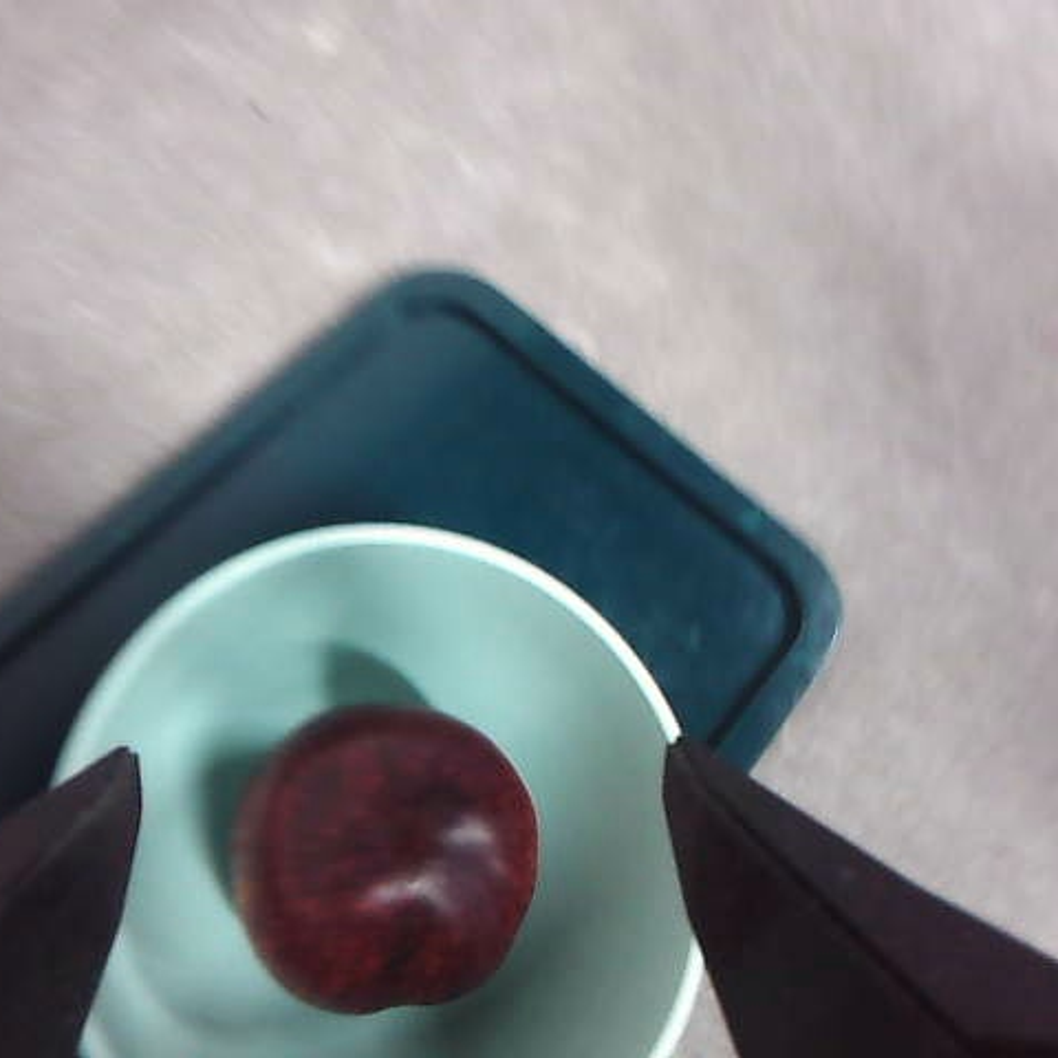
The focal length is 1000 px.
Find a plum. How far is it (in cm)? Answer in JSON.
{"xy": [384, 858], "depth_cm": 18.5}
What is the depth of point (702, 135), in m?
0.347
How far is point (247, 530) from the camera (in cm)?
26.3
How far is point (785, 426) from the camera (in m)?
0.304
